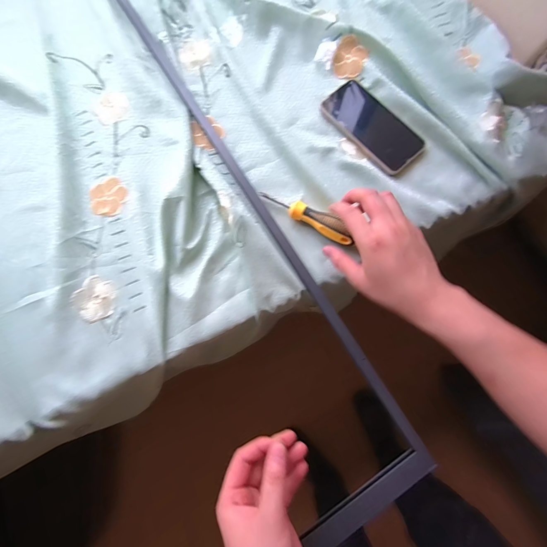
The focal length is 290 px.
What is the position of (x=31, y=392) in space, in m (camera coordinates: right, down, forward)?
(-0.321, 0.157, 0.383)

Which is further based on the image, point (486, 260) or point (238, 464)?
point (486, 260)

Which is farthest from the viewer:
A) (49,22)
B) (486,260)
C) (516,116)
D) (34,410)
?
(486,260)

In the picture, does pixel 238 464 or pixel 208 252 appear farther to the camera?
pixel 208 252

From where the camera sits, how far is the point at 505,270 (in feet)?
4.142

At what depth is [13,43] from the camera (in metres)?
0.484

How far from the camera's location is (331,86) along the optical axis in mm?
464

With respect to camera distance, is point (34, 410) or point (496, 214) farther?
point (496, 214)

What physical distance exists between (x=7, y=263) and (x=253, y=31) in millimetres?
526

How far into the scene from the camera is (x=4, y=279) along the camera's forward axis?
41.4cm

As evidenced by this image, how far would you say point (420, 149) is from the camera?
0.438 meters

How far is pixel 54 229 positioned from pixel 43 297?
0.099m

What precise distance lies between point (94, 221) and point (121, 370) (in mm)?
221

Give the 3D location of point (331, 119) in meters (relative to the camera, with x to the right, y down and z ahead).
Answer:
(0.090, -0.240, 0.452)

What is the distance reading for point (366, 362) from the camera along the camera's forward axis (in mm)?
372

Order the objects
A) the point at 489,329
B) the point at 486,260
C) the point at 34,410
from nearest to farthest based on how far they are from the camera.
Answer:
the point at 489,329
the point at 34,410
the point at 486,260

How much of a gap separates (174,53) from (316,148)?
29.2 cm

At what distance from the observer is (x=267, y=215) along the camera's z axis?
0.416 metres

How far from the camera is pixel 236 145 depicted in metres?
0.451

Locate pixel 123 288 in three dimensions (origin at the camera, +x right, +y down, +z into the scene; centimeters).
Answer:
(-21.4, 2.1, 41.1)

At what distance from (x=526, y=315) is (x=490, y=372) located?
134.6 centimetres

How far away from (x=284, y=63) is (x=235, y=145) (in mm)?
167

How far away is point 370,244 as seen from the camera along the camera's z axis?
300 mm
